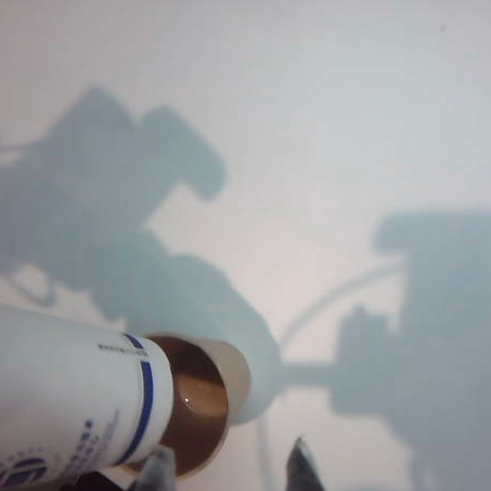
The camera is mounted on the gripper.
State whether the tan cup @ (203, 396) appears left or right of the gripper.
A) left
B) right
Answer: A
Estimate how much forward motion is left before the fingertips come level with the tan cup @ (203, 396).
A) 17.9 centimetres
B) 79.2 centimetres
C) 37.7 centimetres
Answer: A
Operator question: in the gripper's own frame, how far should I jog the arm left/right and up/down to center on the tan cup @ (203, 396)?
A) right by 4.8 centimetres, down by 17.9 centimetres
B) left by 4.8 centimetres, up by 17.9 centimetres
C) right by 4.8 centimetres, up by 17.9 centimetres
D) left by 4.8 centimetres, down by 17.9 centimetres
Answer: D
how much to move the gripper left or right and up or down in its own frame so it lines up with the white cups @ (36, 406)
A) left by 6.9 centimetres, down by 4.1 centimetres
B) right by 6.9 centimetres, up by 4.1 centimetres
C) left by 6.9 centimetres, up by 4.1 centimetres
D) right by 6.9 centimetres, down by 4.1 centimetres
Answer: A
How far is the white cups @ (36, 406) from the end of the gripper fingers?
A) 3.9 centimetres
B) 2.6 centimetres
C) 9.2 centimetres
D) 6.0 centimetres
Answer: C
